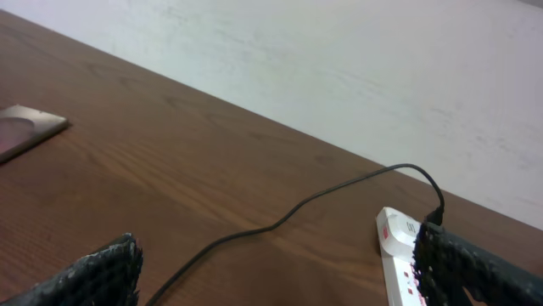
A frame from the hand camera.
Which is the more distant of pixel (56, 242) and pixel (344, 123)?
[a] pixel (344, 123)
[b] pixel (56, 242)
a

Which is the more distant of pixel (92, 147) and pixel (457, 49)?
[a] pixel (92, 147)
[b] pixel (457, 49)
b

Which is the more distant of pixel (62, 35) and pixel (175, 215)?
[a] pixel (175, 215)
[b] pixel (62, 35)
b

